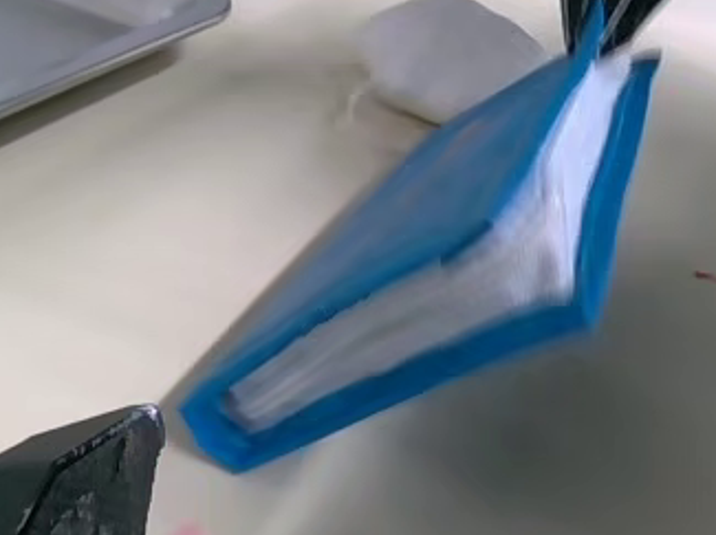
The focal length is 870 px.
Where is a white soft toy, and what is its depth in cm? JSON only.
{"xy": [448, 45], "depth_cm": 33.4}
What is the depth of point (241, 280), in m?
0.231
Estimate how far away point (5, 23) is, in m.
0.348
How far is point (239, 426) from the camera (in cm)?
17.8
